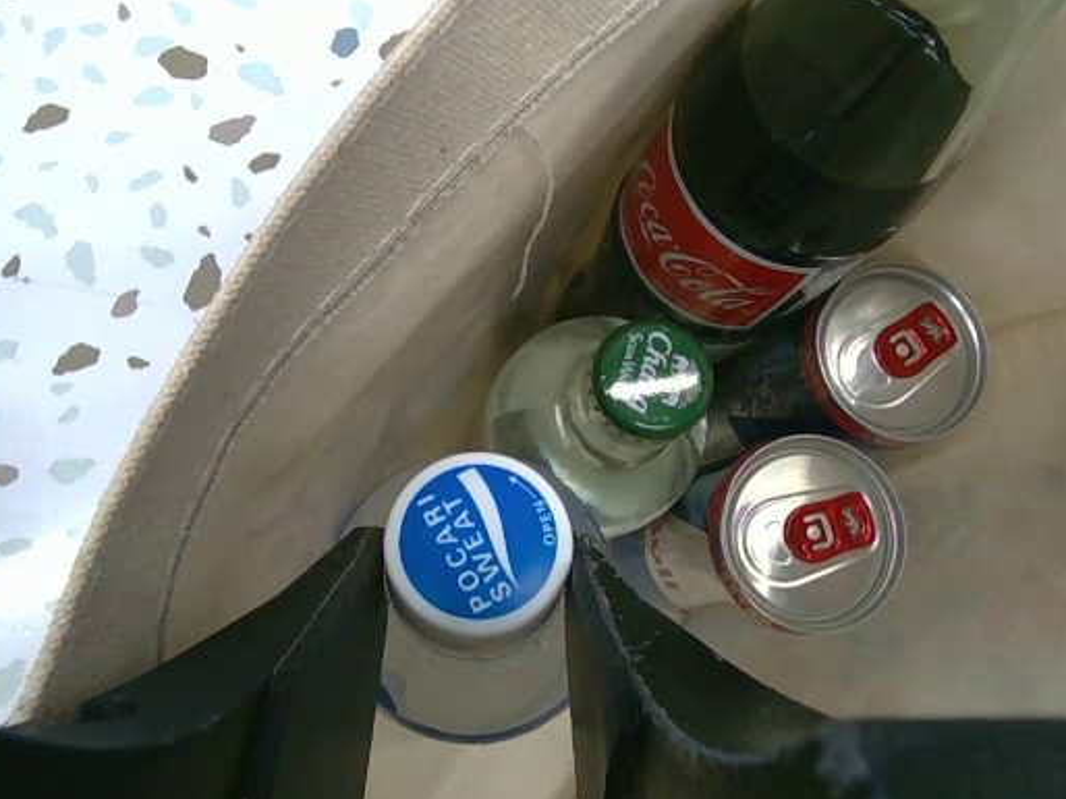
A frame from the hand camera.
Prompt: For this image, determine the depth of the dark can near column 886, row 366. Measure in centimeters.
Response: Depth: 22.2 cm.

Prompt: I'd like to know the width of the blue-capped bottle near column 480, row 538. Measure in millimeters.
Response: I'd put it at 26 mm.

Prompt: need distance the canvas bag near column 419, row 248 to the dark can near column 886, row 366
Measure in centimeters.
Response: It's about 15.8 cm.

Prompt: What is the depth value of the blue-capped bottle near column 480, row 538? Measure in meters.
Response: Close to 0.121 m.

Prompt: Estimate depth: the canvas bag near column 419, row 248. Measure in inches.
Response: 4.5 in.

